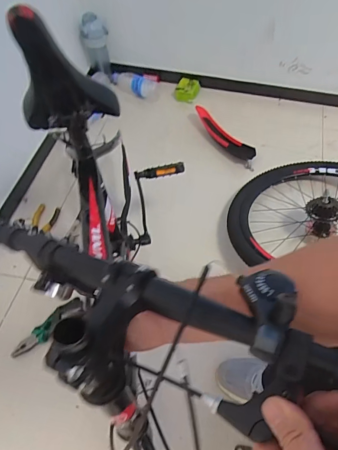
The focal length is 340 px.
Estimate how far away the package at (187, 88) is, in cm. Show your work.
Endpoints: (190, 78), (183, 102)
True size ~ 9.5 cm
Size in pixels = sqrt((190 - 183)**2 + (102 - 78)**2) = 25 px
Distance from the camera = focal length * true size / size in pixels = 340 * 9.5 / 25 = 129.2 cm
